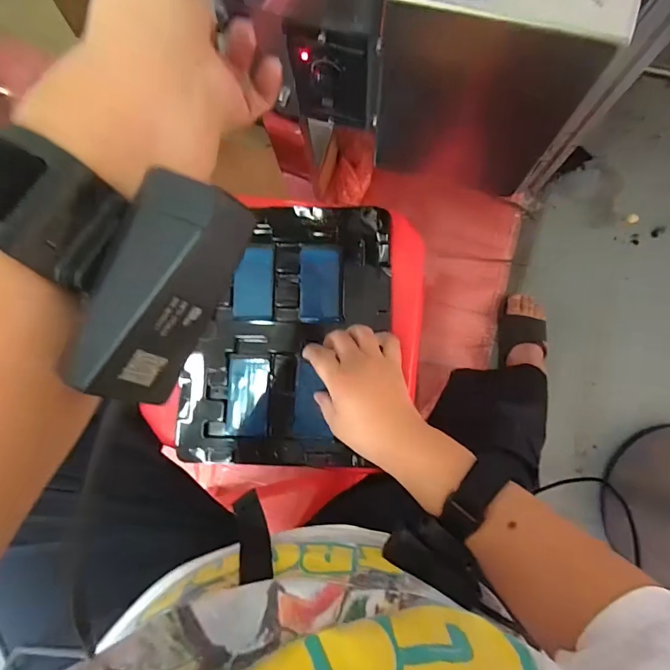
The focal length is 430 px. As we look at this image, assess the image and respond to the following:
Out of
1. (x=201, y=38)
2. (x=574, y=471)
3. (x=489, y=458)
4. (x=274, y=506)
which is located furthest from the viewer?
(x=574, y=471)

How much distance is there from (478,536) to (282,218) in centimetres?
35.8

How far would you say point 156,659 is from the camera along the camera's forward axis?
0.222 metres

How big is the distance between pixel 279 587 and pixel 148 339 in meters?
0.201

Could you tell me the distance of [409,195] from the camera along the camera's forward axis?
0.945 m

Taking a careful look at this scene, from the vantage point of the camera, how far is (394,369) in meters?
0.378

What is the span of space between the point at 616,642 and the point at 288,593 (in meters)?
0.182

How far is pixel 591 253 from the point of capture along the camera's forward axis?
0.965 meters

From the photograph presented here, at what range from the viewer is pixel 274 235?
0.473m

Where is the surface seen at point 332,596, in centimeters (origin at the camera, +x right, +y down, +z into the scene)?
(-0.2, 14.6, 24.0)

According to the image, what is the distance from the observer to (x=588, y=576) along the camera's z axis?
277mm

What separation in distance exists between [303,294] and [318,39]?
23.6cm

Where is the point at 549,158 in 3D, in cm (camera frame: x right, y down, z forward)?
(41.4, -34.1, 82.5)

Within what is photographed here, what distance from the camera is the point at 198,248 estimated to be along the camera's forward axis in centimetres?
12.1

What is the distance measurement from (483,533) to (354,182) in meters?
0.776

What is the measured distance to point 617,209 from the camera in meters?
1.011

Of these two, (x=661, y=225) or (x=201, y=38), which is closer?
(x=201, y=38)

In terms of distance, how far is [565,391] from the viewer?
0.958 metres

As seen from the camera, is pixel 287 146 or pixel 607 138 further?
pixel 607 138

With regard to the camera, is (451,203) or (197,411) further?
(451,203)

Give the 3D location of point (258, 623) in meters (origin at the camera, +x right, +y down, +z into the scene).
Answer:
(-0.044, 0.164, 0.243)

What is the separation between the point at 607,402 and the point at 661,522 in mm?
267

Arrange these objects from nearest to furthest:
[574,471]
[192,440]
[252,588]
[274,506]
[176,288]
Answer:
1. [176,288]
2. [252,588]
3. [192,440]
4. [274,506]
5. [574,471]
